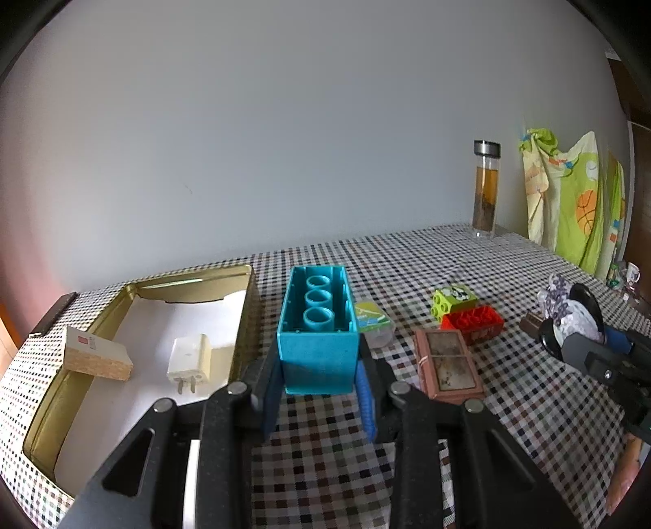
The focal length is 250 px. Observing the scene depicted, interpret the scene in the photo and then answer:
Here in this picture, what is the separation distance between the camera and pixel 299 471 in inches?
4.92

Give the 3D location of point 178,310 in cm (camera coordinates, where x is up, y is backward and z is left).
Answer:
(-4.2, -28.5, 18.1)

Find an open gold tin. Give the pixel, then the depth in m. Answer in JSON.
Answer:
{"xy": [134, 293], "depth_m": 0.280}

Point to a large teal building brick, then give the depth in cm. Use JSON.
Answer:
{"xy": [317, 354], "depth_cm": 9.4}

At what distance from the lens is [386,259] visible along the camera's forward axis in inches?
15.50

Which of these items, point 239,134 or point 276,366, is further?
point 239,134

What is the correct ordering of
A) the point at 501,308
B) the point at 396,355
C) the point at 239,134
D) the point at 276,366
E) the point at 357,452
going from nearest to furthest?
the point at 276,366 → the point at 357,452 → the point at 396,355 → the point at 501,308 → the point at 239,134

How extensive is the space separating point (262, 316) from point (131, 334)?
17.0cm

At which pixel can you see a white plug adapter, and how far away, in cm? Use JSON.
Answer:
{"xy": [189, 363], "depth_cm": 18.3}

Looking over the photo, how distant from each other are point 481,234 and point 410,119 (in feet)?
0.959

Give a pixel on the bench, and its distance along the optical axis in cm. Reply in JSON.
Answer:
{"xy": [468, 261], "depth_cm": 36.5}

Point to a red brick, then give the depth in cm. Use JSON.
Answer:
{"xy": [471, 321], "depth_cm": 21.3}

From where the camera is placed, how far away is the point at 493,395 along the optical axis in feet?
0.494

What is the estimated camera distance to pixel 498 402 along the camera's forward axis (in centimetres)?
14.3

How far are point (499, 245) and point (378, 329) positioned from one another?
0.409m

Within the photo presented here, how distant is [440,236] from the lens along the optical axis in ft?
1.547

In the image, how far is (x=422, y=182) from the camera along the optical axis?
0.470 metres

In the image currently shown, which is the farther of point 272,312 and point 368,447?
point 272,312

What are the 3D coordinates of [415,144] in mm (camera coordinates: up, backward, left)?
(275, -429, -199)

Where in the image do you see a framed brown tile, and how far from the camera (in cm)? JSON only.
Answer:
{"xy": [448, 366], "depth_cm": 14.9}

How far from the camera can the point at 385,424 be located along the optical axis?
0.066m

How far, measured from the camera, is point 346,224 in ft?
1.573

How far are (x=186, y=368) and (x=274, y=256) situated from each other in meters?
0.283
